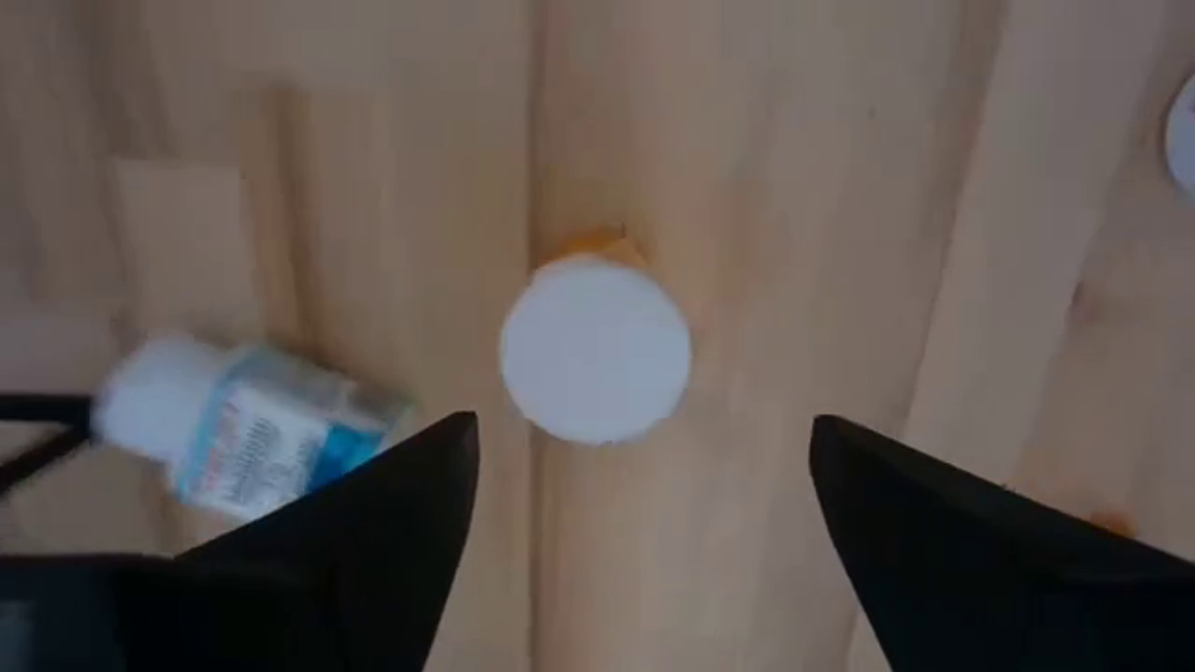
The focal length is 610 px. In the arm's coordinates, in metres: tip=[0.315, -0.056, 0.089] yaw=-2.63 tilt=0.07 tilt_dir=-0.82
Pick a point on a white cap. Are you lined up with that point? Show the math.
White cap: at (594, 333)
Where the gripper would land: (647, 384)
Offset right in the picture ≈ -0.012 m
Offset up in the picture ≈ 0.013 m
Picture right, in the arm's axes = (cos(yaw), sin(yaw)) = (cos(-2.63), sin(-2.63)) = (-0.872, -0.490)
Picture up, in the arm's axes = (-sin(yaw), cos(yaw)) = (0.490, -0.872)
Move = offset right × picture right + offset up × picture up = -0.012 × (-0.872, -0.490) + 0.013 × (0.490, -0.872) = (0.017, -0.005) m
Goal = tip + move = (0.315, -0.056) + (0.017, -0.005) = (0.332, -0.061) m
Distance to move = √(0.017² + (-0.005)²) = 0.018 m
Lined up (within 0.02 m)? 0.018 < 0.02, so yes
